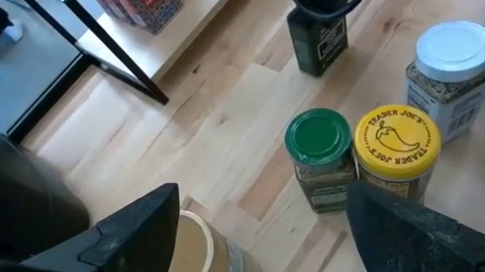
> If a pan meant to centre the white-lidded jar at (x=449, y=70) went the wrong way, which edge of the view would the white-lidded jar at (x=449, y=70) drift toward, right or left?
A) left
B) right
B) right
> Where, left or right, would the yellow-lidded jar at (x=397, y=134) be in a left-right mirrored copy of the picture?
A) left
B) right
A) left
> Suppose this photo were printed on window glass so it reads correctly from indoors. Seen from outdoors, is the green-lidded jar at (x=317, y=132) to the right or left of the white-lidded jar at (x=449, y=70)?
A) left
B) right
B) right
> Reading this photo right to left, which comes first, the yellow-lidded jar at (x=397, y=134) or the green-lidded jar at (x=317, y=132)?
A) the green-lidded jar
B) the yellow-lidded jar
B) the yellow-lidded jar
